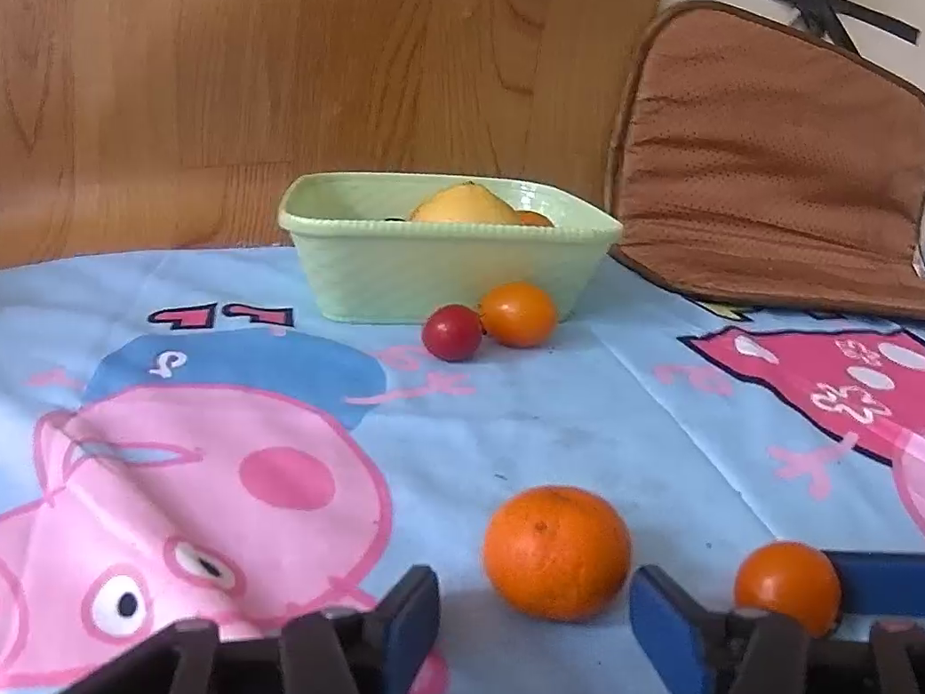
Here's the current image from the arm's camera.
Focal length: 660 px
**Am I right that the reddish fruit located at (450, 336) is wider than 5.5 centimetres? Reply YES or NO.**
NO.

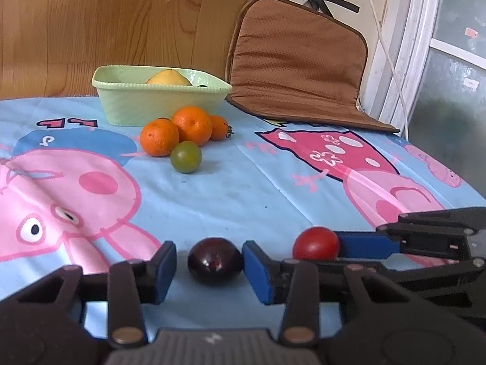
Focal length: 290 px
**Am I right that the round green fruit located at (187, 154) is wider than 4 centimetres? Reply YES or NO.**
NO.

